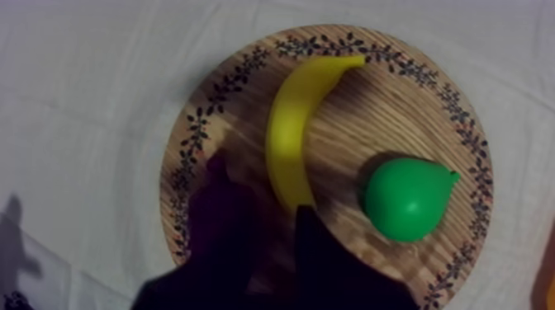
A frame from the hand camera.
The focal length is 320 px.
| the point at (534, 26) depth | 0.265 metres |
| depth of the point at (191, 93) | 0.291 metres |
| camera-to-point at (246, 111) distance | 0.281 metres |
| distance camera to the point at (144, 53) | 0.296 metres |
